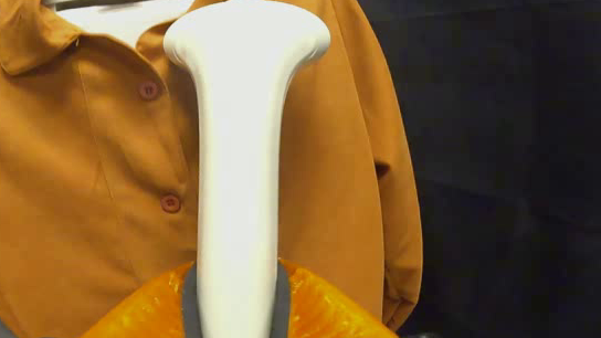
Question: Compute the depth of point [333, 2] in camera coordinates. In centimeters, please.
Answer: 30.8 cm.

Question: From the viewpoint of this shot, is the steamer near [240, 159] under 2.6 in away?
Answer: No.

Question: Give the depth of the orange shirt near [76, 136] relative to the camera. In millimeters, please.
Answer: 232 mm.

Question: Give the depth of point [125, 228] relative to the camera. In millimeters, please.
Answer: 261 mm.

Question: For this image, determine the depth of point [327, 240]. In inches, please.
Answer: 13.0 in.

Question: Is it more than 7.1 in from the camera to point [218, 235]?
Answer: No.

